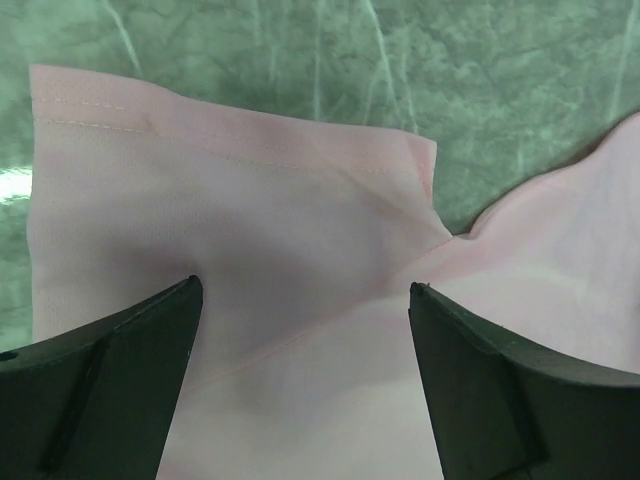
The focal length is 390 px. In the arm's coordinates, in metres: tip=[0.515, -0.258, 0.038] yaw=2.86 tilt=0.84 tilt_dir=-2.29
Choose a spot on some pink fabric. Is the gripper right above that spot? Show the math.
Pink fabric: pixel (303, 217)
Where the gripper would land: (285, 278)
Offset right in the picture ≈ 0.007 m
Offset up in the picture ≈ 0.025 m
Picture right, in the arm's axes = (cos(yaw), sin(yaw)) = (cos(2.86), sin(2.86)) = (-0.961, 0.278)
Picture up, in the arm's axes = (-sin(yaw), cos(yaw)) = (-0.278, -0.961)
Move = offset right * picture right + offset up * picture up = 0.007 * (-0.961, 0.278) + 0.025 * (-0.278, -0.961) = (-0.014, -0.022) m
Target = tip + move = (0.515, -0.258) + (-0.014, -0.022) = (0.501, -0.280) m
Length of the move = sqrt((-0.014)^2 + (-0.022)^2) = 0.026 m
Lined up (within 0.02 m)? 0.026 >= 0.02, so no
